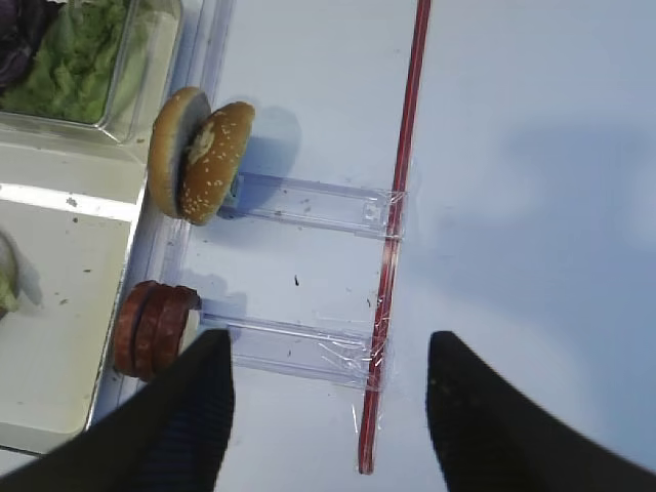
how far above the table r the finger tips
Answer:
Roughly 10.3 inches
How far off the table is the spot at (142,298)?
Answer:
Roughly 2.3 inches
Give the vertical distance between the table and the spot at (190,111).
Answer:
Roughly 3.3 inches
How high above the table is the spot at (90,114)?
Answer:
Roughly 1.1 inches
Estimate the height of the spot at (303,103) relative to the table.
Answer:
Roughly 0.0 inches
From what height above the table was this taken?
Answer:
Roughly 15.2 inches
